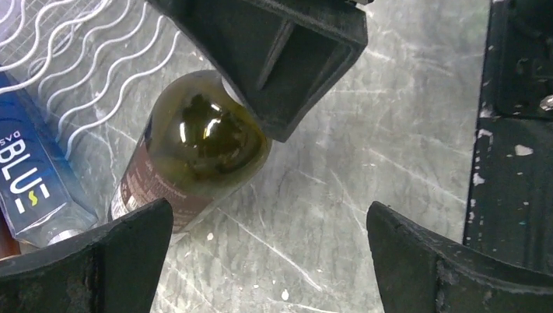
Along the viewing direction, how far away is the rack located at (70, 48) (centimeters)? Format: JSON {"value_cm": 49.5}
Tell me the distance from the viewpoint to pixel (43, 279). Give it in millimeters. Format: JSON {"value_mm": 70}
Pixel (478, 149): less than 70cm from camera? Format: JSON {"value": true}
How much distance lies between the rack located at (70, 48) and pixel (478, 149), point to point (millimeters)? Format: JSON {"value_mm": 540}
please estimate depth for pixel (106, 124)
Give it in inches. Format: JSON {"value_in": 16.9}
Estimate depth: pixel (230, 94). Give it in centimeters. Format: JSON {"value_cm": 17.1}
